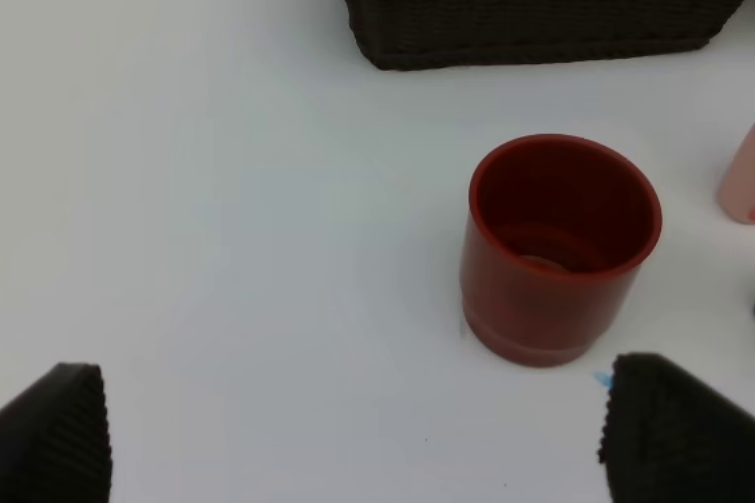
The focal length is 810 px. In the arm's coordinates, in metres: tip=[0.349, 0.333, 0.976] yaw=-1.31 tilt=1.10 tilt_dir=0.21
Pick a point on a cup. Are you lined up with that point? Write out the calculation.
Cup: at (562, 241)
Spot straight below the gripper: below the image
Error right in the image ≈ 0.143 m
Error up in the image ≈ 0.202 m
Image right, in the arm's axes = (cos(yaw), sin(yaw)) = (cos(-1.31), sin(-1.31)) = (0.258, -0.966)
Image up, in the arm's axes = (-sin(yaw), cos(yaw)) = (0.966, 0.258)
Move = error right · image right + error up · image up = 0.143 · (0.258, -0.966) + 0.202 · (0.966, 0.258) = (0.232, -0.086) m
New position = tip + move = (0.349, 0.333) + (0.232, -0.086) = (0.581, 0.247) m
Distance to move = √(0.232² + (-0.086)²) = 0.247 m
Lined up (within 0.02 m)? 0.247 ≥ 0.02, so no
